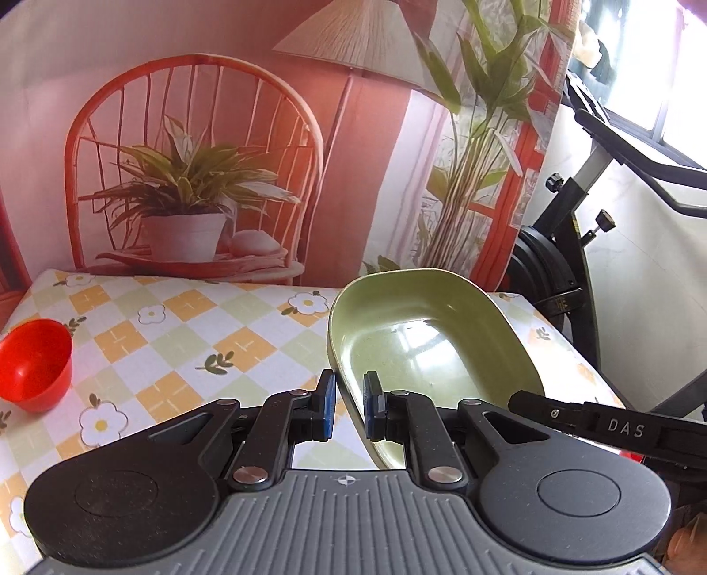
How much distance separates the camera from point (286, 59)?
About 350 mm from the camera.
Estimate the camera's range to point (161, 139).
363 mm from the camera.
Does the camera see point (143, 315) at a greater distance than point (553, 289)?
no
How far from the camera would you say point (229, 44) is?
307 mm.
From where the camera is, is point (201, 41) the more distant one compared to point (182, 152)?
no
